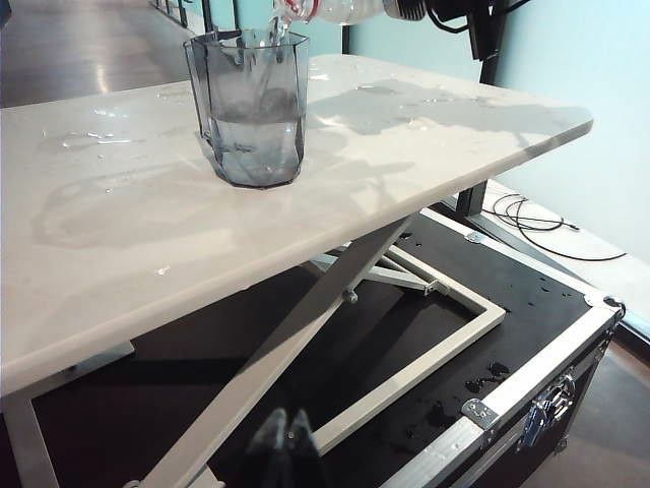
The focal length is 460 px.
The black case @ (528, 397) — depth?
Relative to the camera, the black case @ (528, 397) sits at a depth of 0.594 meters.
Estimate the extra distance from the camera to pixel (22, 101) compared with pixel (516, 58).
Behind pixel (516, 58), at a greater camera distance, sits pixel (22, 101), by 1.824 meters.
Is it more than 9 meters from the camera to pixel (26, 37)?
No
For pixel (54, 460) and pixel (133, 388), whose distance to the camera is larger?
Comparing how far pixel (54, 460) and pixel (133, 388) are from the camera, the farther is pixel (133, 388).
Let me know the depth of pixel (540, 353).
Measured from the camera, pixel (540, 353) is 0.647 meters away.
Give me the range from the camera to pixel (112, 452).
In this image, the depth of pixel (112, 452) is roughly 0.507 meters.
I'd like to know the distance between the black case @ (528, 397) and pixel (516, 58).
The direct distance between the black case @ (528, 397) and pixel (516, 58) works out to 1.199 meters.
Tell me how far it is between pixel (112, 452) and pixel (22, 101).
The segment joining pixel (112, 452) and pixel (22, 101) has a length of 3.612 meters.
